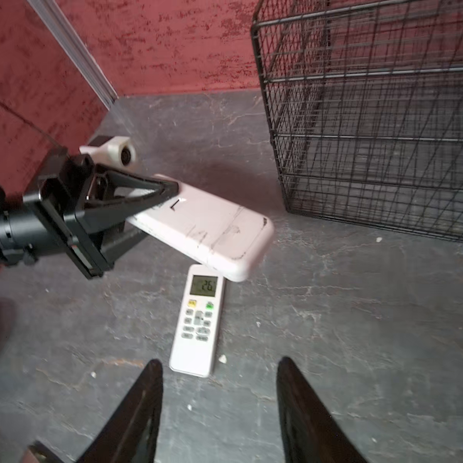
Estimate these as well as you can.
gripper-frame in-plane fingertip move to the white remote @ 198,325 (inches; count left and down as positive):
(0.8, 6.8)
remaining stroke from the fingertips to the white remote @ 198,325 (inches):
7.2
